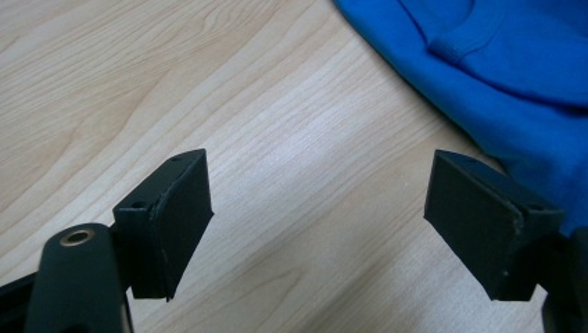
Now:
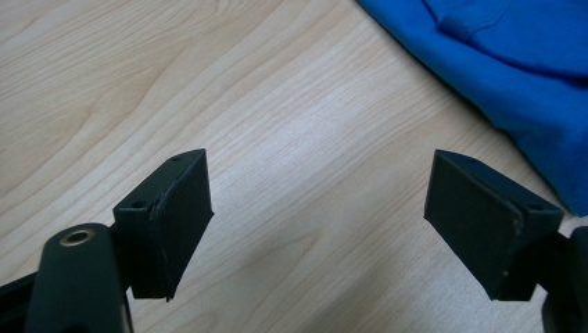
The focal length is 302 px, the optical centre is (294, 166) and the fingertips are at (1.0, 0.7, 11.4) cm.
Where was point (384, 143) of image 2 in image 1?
[373, 170]
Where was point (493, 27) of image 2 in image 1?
[482, 49]
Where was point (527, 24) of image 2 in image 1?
[517, 46]
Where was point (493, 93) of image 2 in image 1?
[483, 121]
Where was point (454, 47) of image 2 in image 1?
[443, 71]
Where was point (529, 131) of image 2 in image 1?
[519, 161]
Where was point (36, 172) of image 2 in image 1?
[13, 204]
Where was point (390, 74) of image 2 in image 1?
[379, 96]
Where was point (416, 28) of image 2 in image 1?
[405, 49]
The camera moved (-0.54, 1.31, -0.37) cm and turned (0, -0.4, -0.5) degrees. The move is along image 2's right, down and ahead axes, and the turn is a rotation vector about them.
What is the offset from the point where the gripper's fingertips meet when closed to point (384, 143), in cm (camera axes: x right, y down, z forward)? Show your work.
Same point in image 1: (373, 170)
Lens distortion: small
Without the rotation = (373, 170) rotated by (0, 0.4, 0.5) degrees = (375, 171)
Disparity in y = 171 - 143 = 28 px
Pixels from centre = 171 - 166 = 5 px
Depth = (focal length * move down - pixels from centre * move ahead) / disparity = (302 * 1.31 - 5 * (-0.37)) / 28 = (395.62 - (-1.85)) / 28 = 397.47 / 28 = 14.2 cm
Right of the camera = (x - centre x) * depth / focal length = (384 - 294) * 14.2 / 302 = 4.2 cm
Down from the camera = (y - centre y) * depth / focal length = (143 - 166) * 14.2 / 302 = -1.1 cm
From the fingertips = (right, down, depth) - fingertips = (4.2, -1.1, 14.2) - (1.0, 0.7, 11.4) = (3.2, -1.8, 2.8) cm
Between the fingers? no
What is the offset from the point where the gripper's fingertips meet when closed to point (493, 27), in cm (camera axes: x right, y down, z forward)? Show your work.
Same point in image 1: (482, 49)
Lens distortion: small
Without the rotation = (482, 49) rotated by (0, 0.4, 0.5) degrees = (486, 50)
Disparity in y = 50 - 27 = 23 px
Pixels from centre = 50 - 166 = -116 px
Depth = (focal length * move down - pixels from centre * move ahead) / disparity = (302 * 1.31 - (-116) * (-0.37)) / 23 = (395.62 - 42.92) / 23 = 352.7 / 23 = 15.3 cm
Right of the camera ≈ 10.2 cm
Down from the camera ≈ -7.2 cm
From the fingertips = (right, down, depth) - fingertips = (10.2, -7.2, 15.3) - (1.0, 0.7, 11.4) = (9.2, -7.9, 3.9) cm
Between the fingers? no
